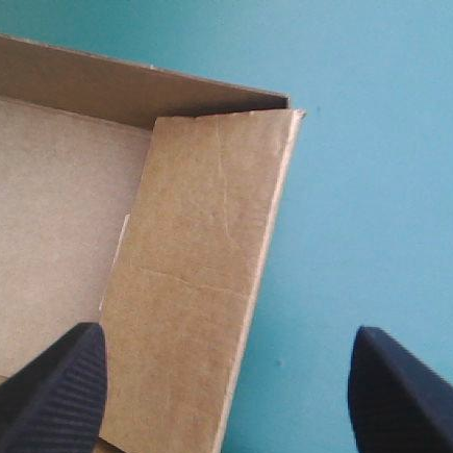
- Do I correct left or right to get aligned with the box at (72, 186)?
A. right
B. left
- B.
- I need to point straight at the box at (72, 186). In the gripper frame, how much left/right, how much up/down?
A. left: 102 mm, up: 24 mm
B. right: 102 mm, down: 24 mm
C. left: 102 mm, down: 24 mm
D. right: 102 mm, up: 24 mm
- C.
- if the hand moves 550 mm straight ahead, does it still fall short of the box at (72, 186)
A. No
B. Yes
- A.
